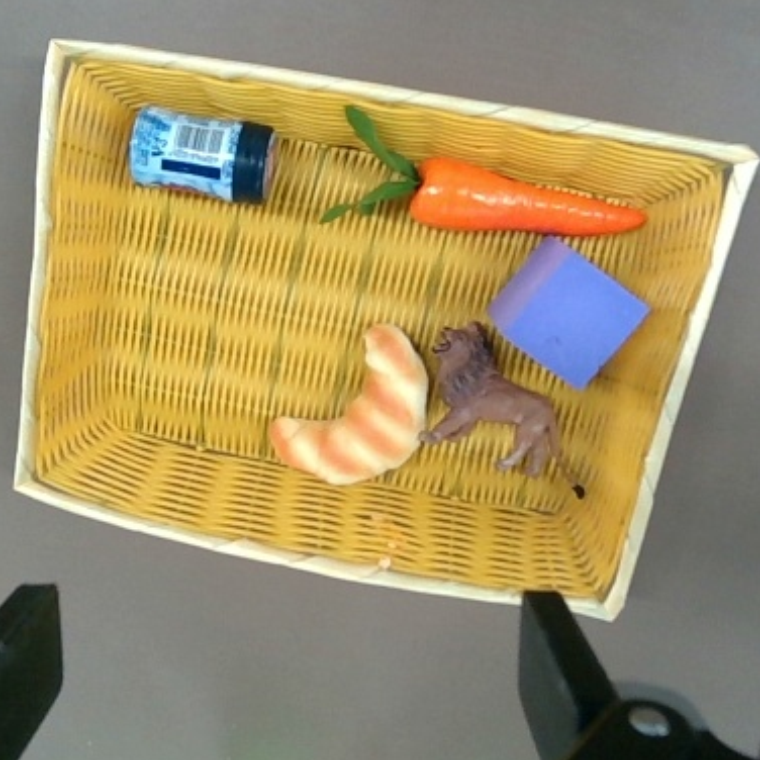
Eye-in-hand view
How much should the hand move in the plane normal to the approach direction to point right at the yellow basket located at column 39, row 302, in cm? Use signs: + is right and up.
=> (-17, 4)
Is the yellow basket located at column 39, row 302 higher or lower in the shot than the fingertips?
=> higher
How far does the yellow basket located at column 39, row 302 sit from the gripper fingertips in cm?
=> 36
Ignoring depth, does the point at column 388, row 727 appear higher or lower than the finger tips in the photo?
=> lower
